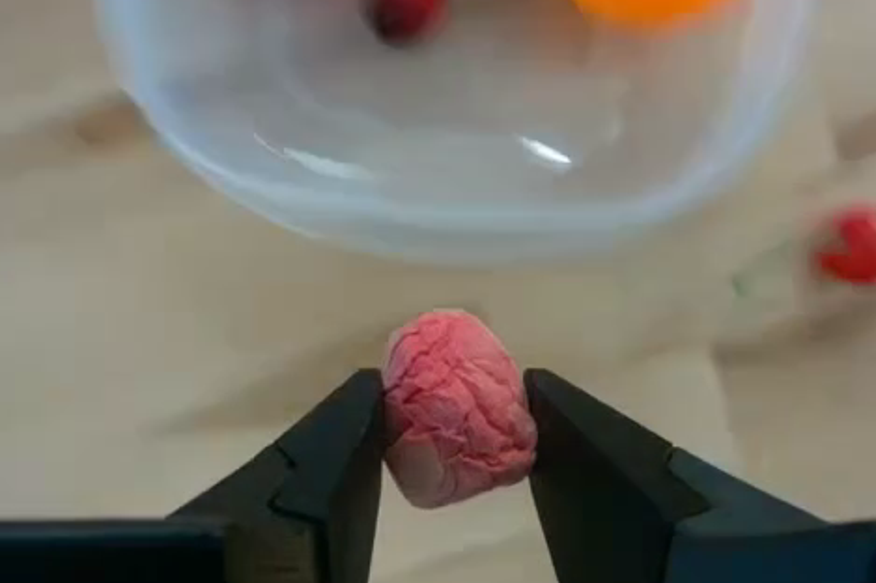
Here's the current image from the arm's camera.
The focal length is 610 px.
[request] Is moving up or moving down in the wrist cam view what aims the gripper at the wrinkled pink toy fruit seen at (x=456, y=374)? Reply in plain English.
[reply] Seen from the hand camera, aiming at the wrinkled pink toy fruit seen at (x=456, y=374) calls for a shift up.
